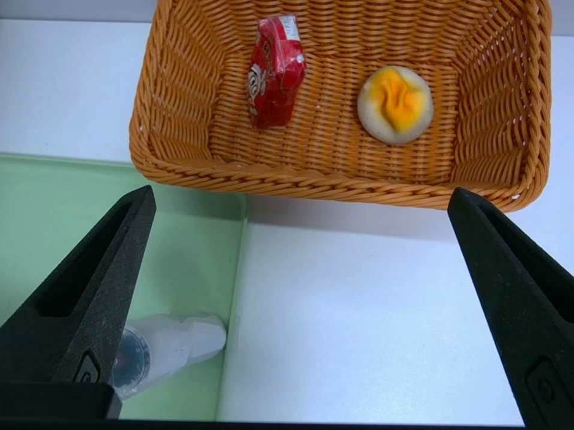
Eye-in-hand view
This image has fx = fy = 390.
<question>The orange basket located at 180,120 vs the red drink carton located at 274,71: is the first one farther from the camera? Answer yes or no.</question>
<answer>yes</answer>
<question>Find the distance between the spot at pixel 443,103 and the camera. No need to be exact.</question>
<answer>0.35 m</answer>
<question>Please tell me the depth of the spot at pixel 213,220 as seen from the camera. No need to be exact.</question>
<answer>0.36 m</answer>
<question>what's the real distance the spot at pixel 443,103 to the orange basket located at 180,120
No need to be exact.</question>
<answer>0.23 m</answer>
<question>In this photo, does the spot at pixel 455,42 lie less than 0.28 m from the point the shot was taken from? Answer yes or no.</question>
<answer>no</answer>
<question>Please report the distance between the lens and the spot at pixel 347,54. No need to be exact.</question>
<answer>0.37 m</answer>
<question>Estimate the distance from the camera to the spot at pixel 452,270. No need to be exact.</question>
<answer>0.34 m</answer>
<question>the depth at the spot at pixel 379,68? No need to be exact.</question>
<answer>0.34 m</answer>
